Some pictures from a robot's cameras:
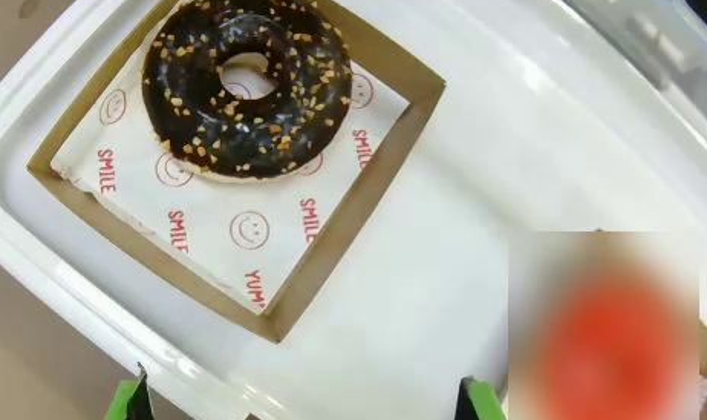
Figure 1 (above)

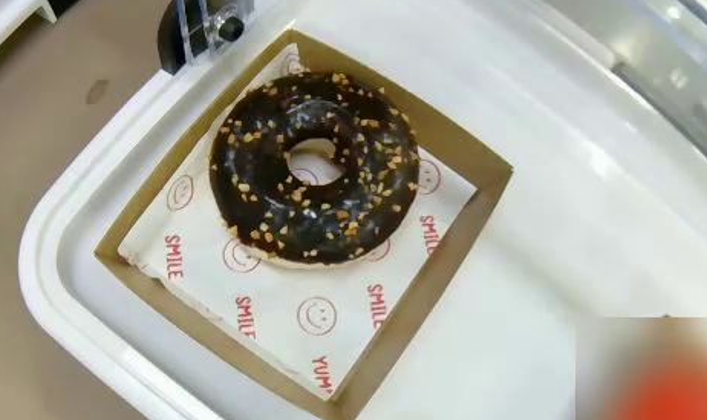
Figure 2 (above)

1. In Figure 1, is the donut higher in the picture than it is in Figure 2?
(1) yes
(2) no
1
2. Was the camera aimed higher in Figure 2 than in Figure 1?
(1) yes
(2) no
1
